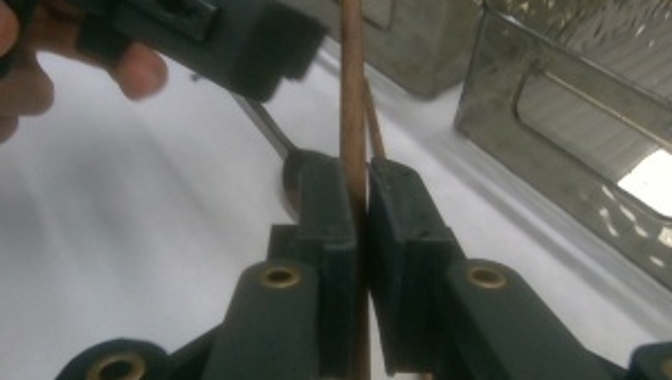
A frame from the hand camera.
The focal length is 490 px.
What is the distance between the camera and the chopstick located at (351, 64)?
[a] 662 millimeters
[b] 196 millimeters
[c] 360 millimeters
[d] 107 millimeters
[d]
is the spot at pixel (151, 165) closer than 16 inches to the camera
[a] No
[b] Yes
[b]
